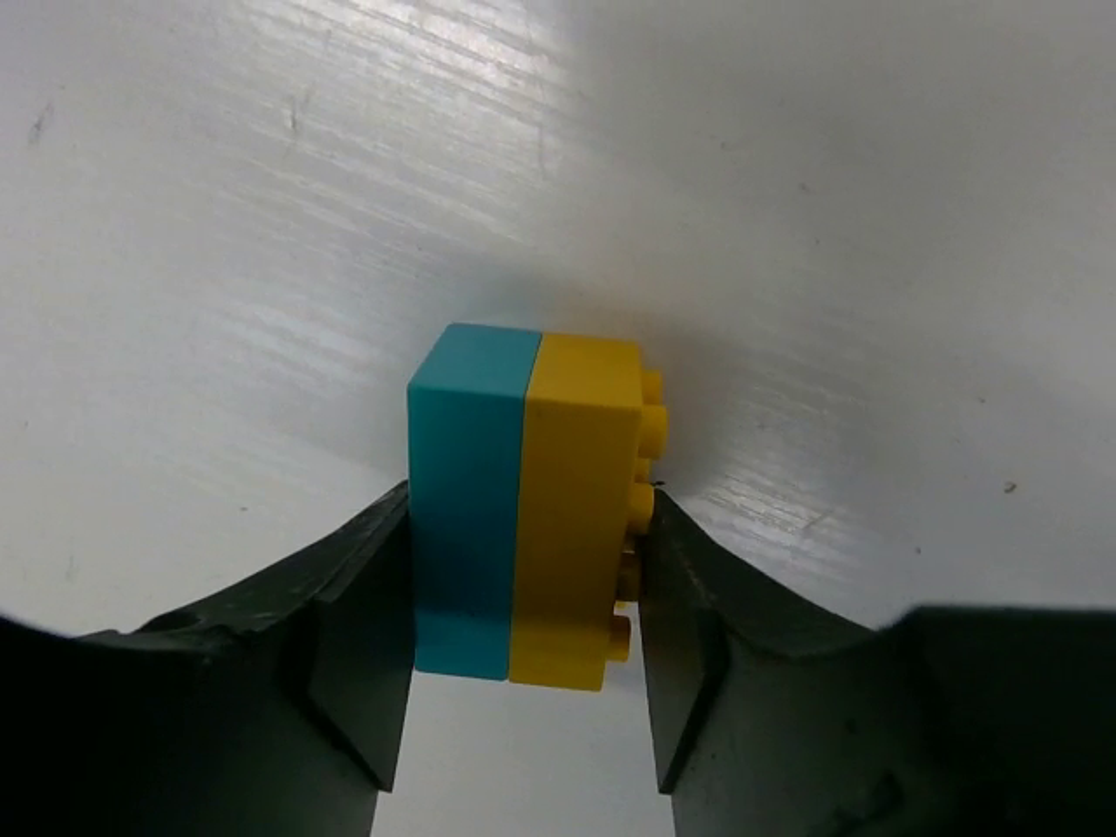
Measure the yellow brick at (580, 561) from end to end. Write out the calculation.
True size ≈ 6.8 cm
Endpoints: (568, 685), (603, 340)
Size in the image = sqrt((603 - 568)^2 + (685 - 340)^2) = 347 px
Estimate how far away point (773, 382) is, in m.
0.139
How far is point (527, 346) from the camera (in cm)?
12.9
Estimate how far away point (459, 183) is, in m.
0.128
